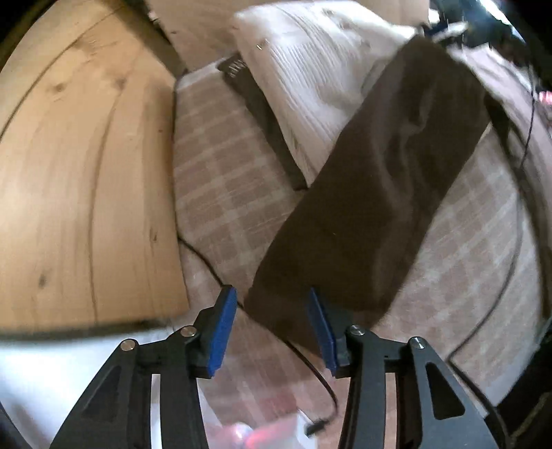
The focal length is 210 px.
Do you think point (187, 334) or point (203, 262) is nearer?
point (187, 334)

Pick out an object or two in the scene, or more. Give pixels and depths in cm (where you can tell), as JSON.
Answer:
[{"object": "dark brown fleece garment", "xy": [375, 207]}, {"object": "wooden board", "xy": [76, 180]}, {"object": "black cable", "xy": [310, 366]}, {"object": "white ribbed pillow", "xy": [310, 79], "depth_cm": 12.7}, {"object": "checked bedcover", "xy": [224, 180], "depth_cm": 18.6}]

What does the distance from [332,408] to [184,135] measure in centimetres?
31.5

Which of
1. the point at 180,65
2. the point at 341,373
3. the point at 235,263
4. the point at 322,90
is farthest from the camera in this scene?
the point at 180,65

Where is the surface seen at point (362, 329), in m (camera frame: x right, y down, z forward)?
(0.036, 0.039, 0.076)

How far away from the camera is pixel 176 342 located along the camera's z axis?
0.07 metres

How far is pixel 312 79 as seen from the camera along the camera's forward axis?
5.01 inches

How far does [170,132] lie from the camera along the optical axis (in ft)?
0.69

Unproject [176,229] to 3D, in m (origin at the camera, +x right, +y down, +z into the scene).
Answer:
(-0.094, -0.004, 0.186)

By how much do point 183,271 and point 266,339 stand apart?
94mm

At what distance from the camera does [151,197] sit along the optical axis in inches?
6.46

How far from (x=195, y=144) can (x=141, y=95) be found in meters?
0.10

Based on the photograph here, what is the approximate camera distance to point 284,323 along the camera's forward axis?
148mm

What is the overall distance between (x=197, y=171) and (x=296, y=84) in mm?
123

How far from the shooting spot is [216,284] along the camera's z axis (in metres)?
0.17

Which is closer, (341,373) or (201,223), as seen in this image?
(341,373)

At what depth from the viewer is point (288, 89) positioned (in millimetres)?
125

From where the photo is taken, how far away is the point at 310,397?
139 millimetres
